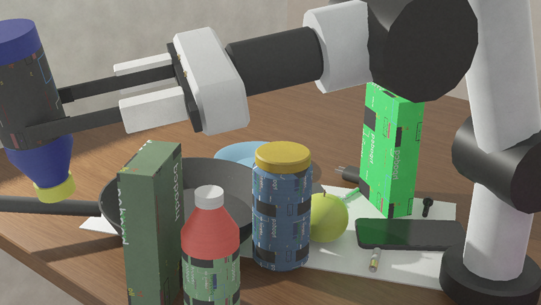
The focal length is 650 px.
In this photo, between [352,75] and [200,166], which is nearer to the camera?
[352,75]

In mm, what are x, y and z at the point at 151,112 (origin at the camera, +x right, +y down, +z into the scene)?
(-85, -29, 462)

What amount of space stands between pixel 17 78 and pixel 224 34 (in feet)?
3.582

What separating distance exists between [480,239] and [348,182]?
333 millimetres

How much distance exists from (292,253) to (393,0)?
0.395 m

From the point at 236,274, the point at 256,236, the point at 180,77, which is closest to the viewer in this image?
the point at 180,77

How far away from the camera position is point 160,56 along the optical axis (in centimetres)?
52.5

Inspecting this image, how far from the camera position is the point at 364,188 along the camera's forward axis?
38.83 inches

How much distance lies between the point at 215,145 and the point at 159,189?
0.502 meters

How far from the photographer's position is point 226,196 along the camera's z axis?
97.7 cm

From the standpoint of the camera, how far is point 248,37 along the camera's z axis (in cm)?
157.7

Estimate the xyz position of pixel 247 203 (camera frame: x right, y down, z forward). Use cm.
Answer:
(-3.4, 7.5, 95.5)

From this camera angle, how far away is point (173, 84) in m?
1.425

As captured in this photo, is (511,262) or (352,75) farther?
(511,262)

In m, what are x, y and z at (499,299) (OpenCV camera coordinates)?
(0.253, 0.163, 0.717)

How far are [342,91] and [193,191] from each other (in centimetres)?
57.4

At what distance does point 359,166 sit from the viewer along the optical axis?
109.6cm

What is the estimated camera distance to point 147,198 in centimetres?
65.7

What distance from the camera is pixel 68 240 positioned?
34.21 inches

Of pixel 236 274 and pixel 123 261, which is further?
pixel 123 261

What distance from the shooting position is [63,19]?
3.836 ft

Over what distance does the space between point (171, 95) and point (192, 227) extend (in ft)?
0.778

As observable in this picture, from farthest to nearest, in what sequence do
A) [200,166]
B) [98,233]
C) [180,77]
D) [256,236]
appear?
[200,166] → [98,233] → [256,236] → [180,77]
